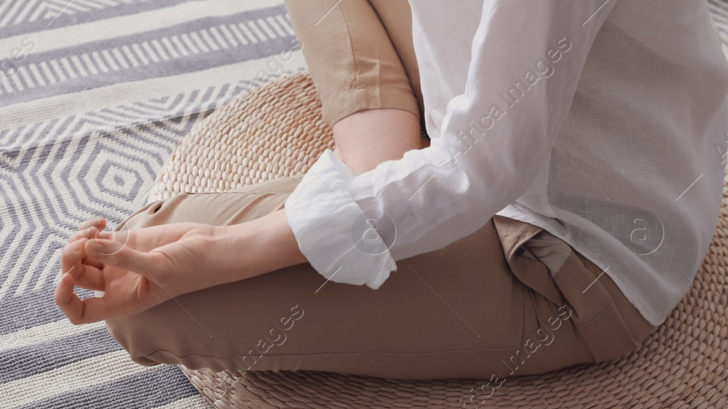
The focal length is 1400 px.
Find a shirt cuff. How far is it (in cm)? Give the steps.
Location: (338, 227)
Opposite edges: (308, 170), (373, 288)
Size in pixels = √((373 - 308)² + (288 - 170)²) = 135 px
Real size ≈ 11.3 cm
Depth = focal length · real size / size in pixels = 1400 · 11.3 / 135 = 117.2 cm
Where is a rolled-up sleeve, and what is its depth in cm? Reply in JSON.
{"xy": [512, 44], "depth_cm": 105.3}
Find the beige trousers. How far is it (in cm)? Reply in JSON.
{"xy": [427, 288], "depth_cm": 123.0}
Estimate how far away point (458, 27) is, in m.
1.210
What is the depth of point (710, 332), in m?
1.333
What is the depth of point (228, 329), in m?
1.252
